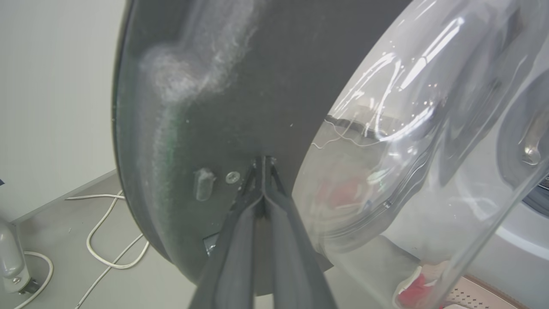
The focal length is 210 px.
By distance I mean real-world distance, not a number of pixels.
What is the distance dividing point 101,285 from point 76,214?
30.6 centimetres

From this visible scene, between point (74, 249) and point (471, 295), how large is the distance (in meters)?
1.02

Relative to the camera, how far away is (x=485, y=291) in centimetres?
40.2

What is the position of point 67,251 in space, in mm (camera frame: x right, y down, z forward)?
(-600, 304, 584)

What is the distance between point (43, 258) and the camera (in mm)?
564

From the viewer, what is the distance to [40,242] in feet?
1.98

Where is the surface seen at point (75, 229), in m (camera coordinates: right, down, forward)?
(-0.627, 0.260, 0.641)

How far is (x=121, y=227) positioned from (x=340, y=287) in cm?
67.7

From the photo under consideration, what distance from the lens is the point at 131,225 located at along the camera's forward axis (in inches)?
26.15

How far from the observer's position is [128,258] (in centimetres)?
58.1

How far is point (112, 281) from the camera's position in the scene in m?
0.53

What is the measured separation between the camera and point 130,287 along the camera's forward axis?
0.52m

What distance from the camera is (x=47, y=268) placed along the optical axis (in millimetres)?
544

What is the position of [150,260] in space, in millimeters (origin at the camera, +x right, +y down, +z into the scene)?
(-344, 316, 581)

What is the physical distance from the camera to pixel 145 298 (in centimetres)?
50.4
